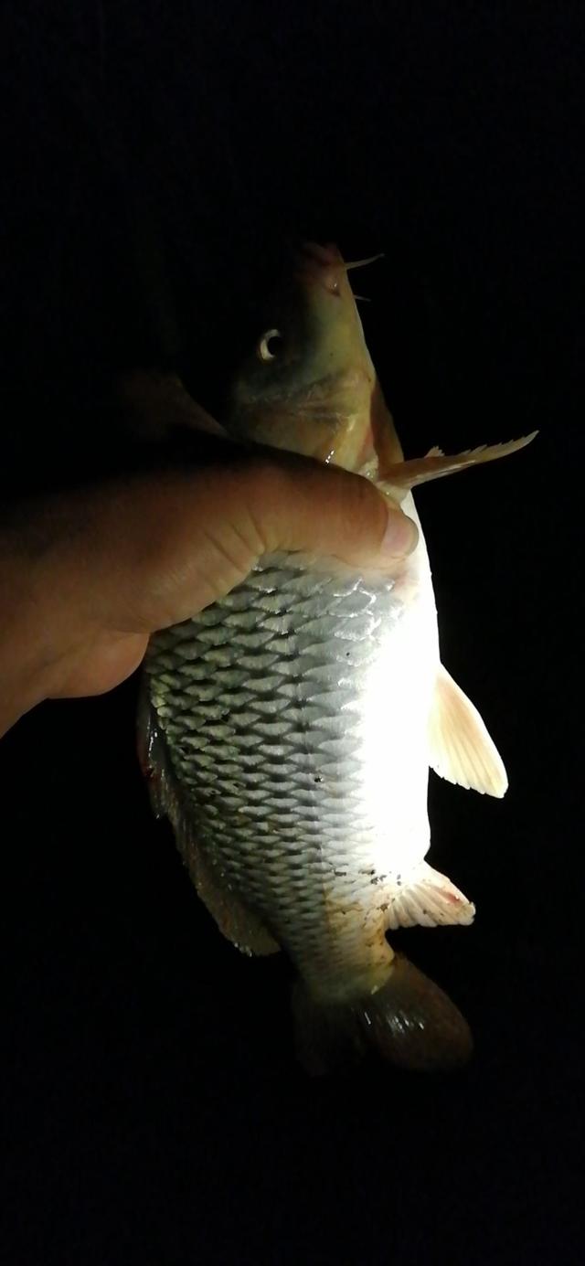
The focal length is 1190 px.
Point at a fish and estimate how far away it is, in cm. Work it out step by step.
Location: (322, 712)
Opposite edges: (303, 250), (341, 1066)
Size in pixels = √((341 − 303)² + (1066 − 250)²) = 817 px
Real size ≈ 33.0 cm
Depth = focal length × real size / size in pixels = 1190 × 33.0 / 817 = 48.1 cm
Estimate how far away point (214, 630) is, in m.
0.465
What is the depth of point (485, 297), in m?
0.594
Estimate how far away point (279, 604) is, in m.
0.457
